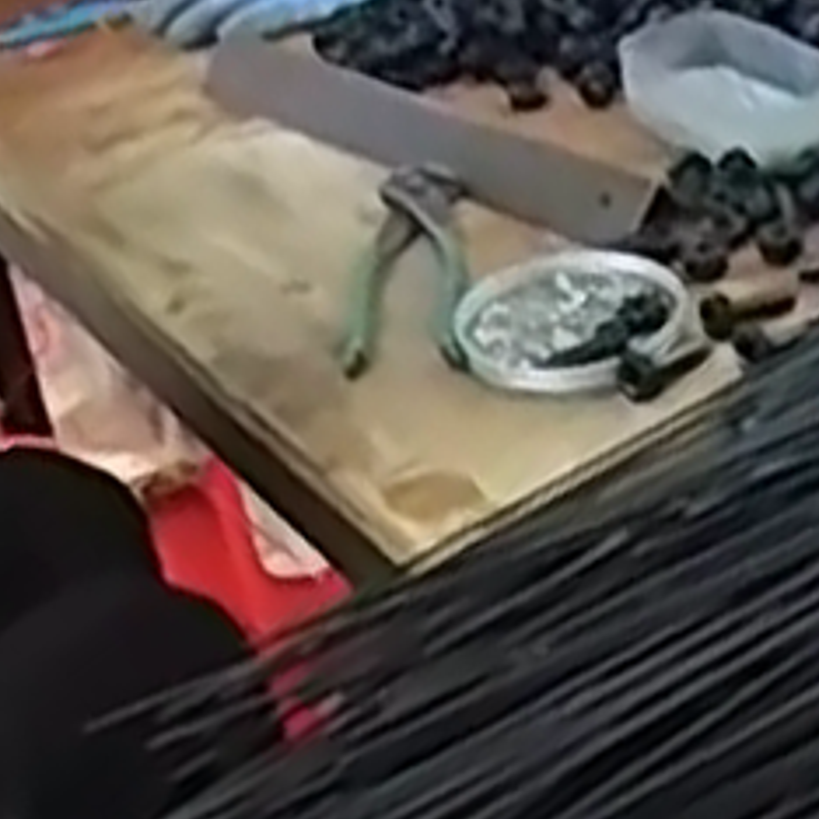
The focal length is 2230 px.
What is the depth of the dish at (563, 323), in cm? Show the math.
Opposite edges: (461, 366), (686, 286)
True size across the line of sight ≈ 9.5 cm
Size in the image = √((686 - 461)² + (366 - 286)²) = 239 px
Depth = focal length · true size / size in the image = 2230 · 9.5 / 239 = 88.6 cm
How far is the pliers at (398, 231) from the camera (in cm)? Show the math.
Opposite edges: (386, 177), (373, 361)
True size across the line of sight ≈ 7.7 cm
Size in the image = √((386 - 373)² + (361 - 177)²) = 184 px
Depth = focal length · true size / size in the image = 2230 · 7.7 / 184 = 93.3 cm
